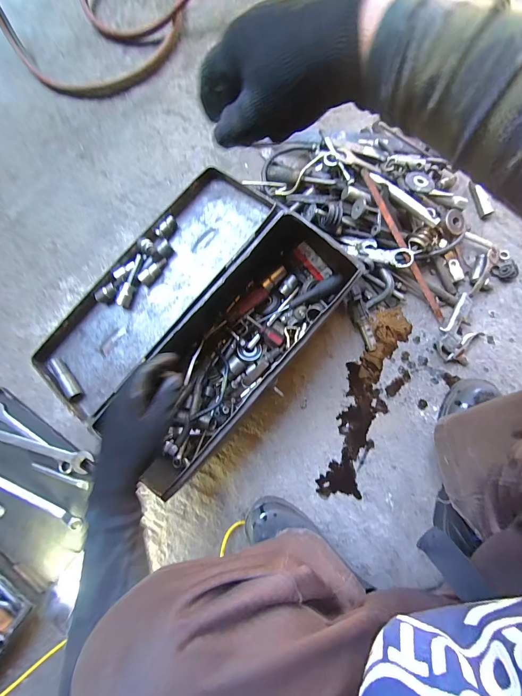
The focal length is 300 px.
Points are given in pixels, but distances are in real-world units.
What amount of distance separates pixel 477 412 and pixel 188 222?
526 mm

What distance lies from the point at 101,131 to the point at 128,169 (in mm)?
114

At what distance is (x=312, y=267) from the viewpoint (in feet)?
1.74

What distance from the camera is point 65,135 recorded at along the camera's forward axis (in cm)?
65.3

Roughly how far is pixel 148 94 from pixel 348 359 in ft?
2.36

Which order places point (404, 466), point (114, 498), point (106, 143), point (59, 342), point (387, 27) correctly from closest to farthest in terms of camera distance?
point (387, 27)
point (114, 498)
point (59, 342)
point (404, 466)
point (106, 143)

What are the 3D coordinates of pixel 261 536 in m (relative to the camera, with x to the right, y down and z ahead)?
(0.000, 0.308, 0.489)

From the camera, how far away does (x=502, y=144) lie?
0.523ft

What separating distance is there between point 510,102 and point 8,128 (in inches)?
35.97

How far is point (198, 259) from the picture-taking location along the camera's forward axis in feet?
1.63

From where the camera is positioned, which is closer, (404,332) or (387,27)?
(387,27)

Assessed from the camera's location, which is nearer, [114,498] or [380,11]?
[380,11]

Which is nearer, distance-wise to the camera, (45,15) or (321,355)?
(321,355)

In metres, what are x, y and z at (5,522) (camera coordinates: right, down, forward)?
(-0.474, 0.323, 0.554)

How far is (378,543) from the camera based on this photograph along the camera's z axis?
0.53 m

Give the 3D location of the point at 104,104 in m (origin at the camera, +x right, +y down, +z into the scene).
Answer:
(-0.346, -0.541, 0.664)

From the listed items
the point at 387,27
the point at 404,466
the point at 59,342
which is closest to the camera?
the point at 387,27

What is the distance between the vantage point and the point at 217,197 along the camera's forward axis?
20.53 inches

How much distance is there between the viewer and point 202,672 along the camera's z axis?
17.2cm

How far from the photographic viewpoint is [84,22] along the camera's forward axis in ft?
2.29

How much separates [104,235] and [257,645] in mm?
685

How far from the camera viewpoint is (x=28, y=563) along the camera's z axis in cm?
53.4

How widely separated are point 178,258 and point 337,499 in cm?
51.3
